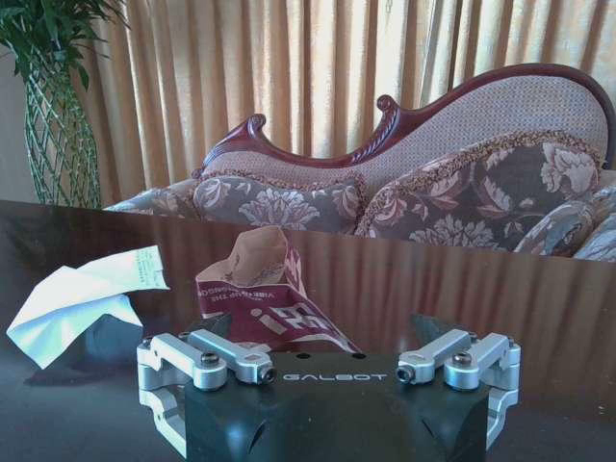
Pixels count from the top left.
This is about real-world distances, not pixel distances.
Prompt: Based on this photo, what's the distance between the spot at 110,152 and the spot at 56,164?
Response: It comes to 0.75 meters.

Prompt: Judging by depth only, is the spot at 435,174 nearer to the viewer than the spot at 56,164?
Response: Yes.

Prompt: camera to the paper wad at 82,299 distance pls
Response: 0.26 meters, roughly.

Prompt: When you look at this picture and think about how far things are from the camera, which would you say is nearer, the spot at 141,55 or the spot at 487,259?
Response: I'd say the spot at 487,259.

